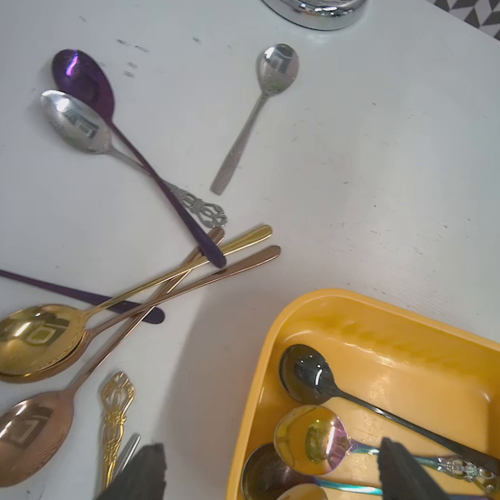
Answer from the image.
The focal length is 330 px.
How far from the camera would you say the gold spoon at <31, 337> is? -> 21.5 cm
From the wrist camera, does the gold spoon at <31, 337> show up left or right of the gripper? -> Left
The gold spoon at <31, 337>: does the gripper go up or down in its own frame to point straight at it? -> Down
